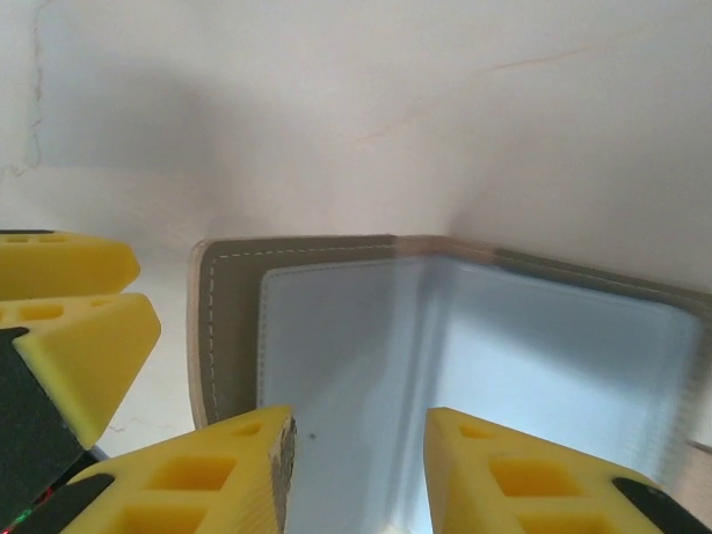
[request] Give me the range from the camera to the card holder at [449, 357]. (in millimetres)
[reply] 149 mm
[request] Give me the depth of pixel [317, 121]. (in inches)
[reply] 6.5 in
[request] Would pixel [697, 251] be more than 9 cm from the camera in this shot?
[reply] yep
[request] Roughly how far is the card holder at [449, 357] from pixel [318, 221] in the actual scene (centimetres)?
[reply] 6.8 cm
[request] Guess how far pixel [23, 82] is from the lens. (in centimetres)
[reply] 26.9 cm
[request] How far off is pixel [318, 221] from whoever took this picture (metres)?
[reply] 0.172 m
